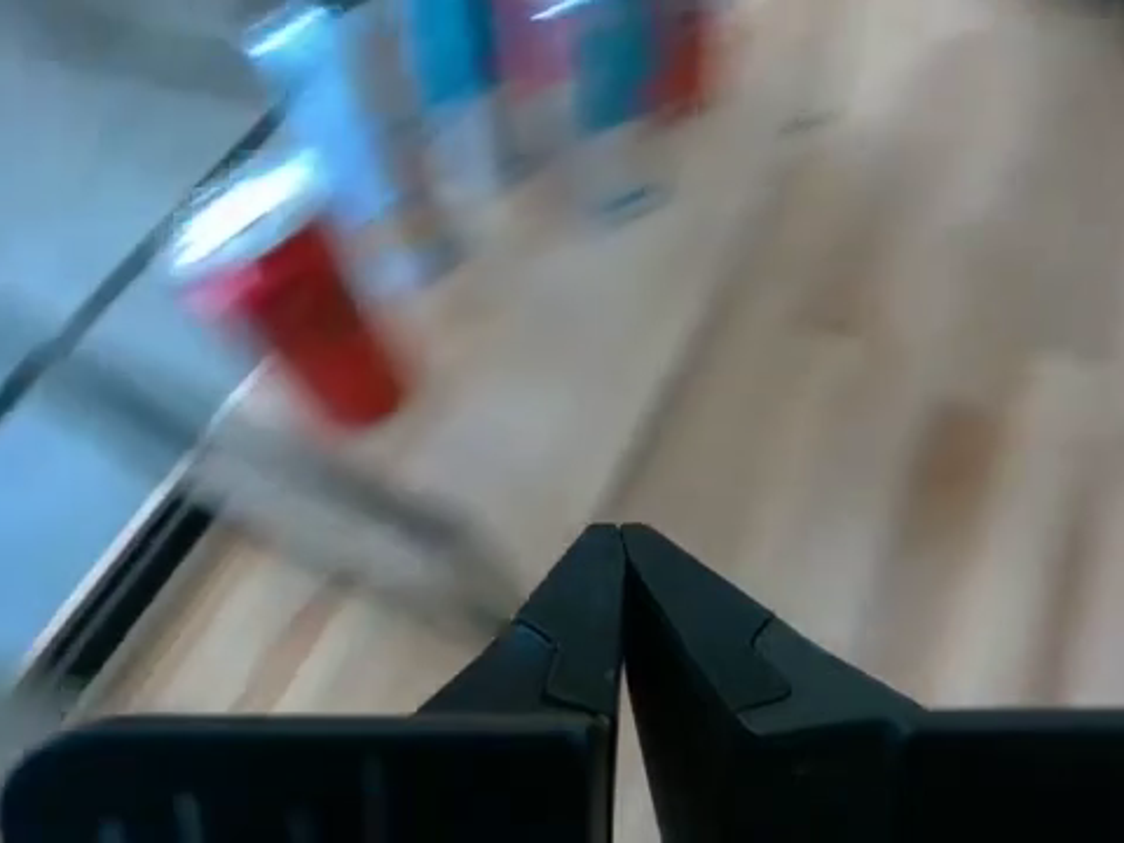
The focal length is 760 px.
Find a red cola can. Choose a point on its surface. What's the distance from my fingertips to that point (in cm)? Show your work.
Where the fingertips would meet: pixel (623, 561), depth ≈ 11.0 cm
Red cola can: pixel (254, 249), depth ≈ 27.1 cm
Forward = object depth - fingertip depth = 27.1 - 11.0 = 16.1 cm
Right of the fingertips ≈ -11.7 cm
Down from the fingertips ≈ -8.3 cm
Total distance = sqrt(forward^2 + right^2 + down^2) = sqrt(16.1^2 + (-11.7)^2 + (-8.3)^2) = 21.6 cm
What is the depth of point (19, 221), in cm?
199.9
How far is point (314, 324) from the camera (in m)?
0.300
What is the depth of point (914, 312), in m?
0.420
